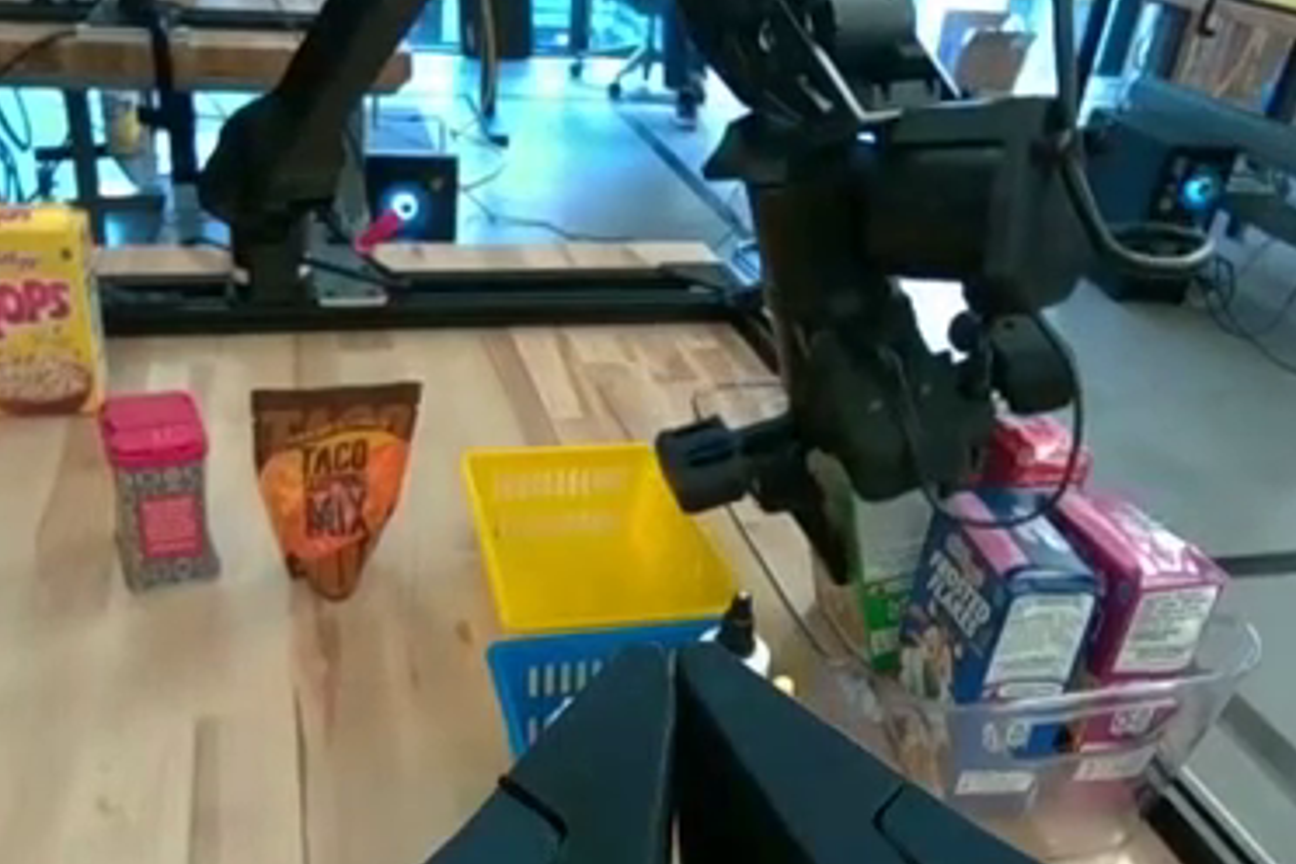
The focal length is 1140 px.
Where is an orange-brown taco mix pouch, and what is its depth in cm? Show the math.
Location: (332, 433)
Edge pixels: (263, 496), (402, 489)
Apparent size = √((402 − 263)² + (496 − 489)²) = 139 px
Real size ≈ 6.8 cm
Distance from the camera = focal length × real size / apparent size = 1140 × 6.8 / 139 = 55.8 cm
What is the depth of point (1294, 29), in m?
2.92
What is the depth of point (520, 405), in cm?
77.9
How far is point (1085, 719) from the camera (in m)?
0.44
